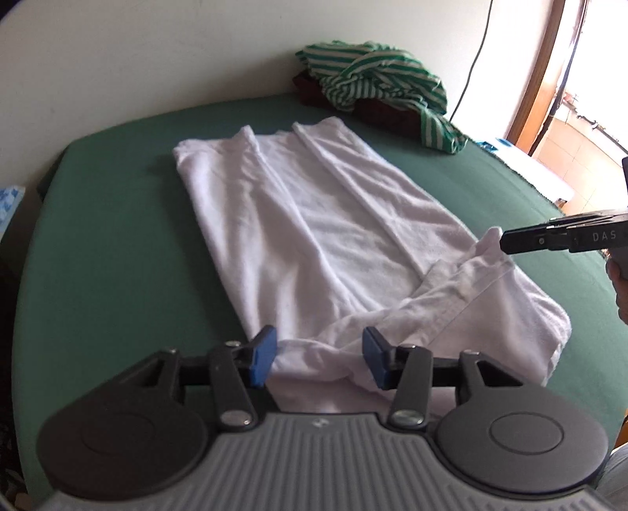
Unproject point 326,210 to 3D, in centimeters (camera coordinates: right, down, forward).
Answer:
(0.3, -5.3, 28.8)

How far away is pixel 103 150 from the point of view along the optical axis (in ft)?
1.099

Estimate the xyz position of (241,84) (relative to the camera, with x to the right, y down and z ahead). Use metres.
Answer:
(-0.165, -0.359, 0.493)

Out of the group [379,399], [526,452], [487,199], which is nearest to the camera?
[526,452]

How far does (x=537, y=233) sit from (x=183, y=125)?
49.7 cm

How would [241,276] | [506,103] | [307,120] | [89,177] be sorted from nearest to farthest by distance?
[241,276], [89,177], [307,120], [506,103]

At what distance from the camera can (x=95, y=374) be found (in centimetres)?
14.5

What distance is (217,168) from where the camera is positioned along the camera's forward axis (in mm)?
312

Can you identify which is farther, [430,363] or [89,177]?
[89,177]

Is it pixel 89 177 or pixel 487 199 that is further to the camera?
pixel 487 199

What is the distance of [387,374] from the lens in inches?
3.80

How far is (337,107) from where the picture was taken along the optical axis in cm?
47.5

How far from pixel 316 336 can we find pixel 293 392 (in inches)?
1.88

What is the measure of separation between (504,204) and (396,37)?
52.5cm

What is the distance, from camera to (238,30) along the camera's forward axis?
15.98 inches

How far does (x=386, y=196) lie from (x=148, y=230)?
0.806 ft

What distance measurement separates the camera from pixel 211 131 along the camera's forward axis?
15.51 inches

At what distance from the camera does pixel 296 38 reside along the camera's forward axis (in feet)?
1.546

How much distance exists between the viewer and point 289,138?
390mm

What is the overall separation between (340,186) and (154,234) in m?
0.202

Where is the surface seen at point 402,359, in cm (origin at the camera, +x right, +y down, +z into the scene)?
(2.9, 3.4, 10.0)

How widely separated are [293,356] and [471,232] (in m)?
0.260

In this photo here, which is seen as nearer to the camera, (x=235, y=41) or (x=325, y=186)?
(x=325, y=186)
